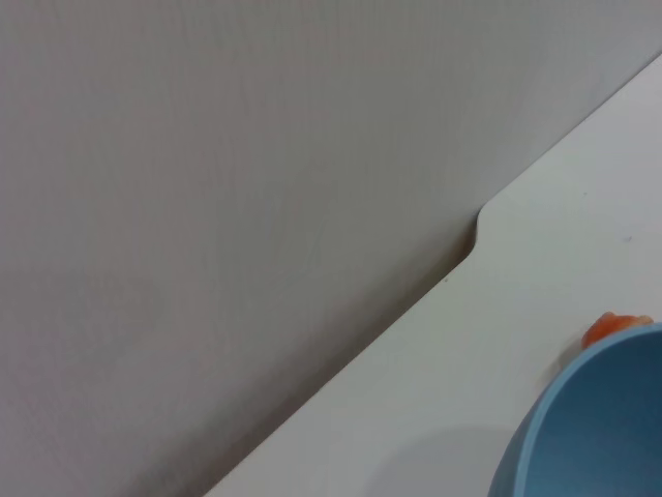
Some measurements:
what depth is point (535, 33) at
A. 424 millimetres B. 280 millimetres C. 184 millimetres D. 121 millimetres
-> A. 424 millimetres
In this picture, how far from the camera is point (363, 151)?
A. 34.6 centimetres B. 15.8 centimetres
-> A. 34.6 centimetres
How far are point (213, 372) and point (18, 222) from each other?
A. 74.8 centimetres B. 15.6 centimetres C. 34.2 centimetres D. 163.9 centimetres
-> B. 15.6 centimetres
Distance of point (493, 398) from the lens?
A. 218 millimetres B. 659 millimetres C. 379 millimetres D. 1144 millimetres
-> C. 379 millimetres
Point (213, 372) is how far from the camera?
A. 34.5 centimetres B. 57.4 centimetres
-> A. 34.5 centimetres
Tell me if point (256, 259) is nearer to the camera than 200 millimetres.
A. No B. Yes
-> A. No
